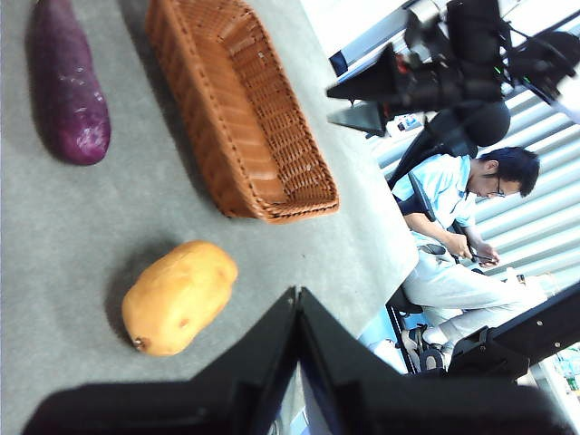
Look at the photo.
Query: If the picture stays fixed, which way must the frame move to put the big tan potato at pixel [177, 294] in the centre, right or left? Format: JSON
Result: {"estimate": "left"}
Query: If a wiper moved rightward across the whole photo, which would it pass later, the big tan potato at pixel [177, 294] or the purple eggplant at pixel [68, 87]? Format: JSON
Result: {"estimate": "the big tan potato"}
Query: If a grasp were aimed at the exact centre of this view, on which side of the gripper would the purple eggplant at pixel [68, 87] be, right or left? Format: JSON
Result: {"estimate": "left"}
